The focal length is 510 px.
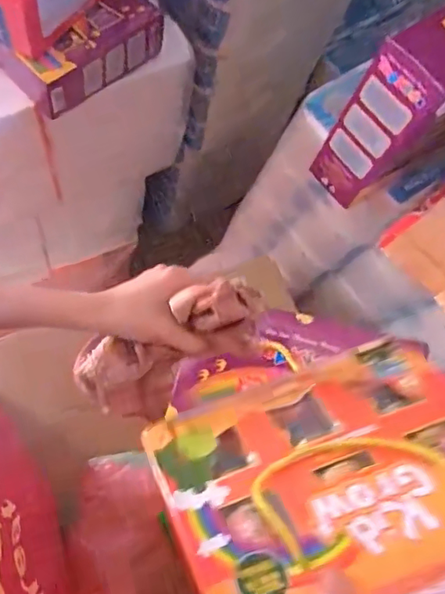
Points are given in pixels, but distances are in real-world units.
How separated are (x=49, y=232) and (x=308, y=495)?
65.0cm

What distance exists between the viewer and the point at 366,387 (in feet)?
1.51

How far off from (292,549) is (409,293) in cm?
43.0

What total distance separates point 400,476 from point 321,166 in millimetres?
341

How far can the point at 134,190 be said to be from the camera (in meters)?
1.00

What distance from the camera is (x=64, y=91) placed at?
1.927 feet

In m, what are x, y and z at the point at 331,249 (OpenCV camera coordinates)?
(0.143, -0.070, 0.746)

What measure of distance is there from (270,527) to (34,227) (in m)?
0.64

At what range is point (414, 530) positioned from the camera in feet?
1.12

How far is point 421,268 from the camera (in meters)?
0.57

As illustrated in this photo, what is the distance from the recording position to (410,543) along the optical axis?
334 mm

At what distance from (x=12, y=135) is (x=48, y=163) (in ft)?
0.28

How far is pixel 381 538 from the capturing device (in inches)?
13.32

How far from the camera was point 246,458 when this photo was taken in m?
0.40

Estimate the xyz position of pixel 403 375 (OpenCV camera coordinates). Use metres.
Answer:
(0.144, 0.063, 0.463)

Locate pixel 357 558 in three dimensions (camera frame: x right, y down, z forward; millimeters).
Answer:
(74, 152, 326)

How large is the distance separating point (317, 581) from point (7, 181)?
0.64 m

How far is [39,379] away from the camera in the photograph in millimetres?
726
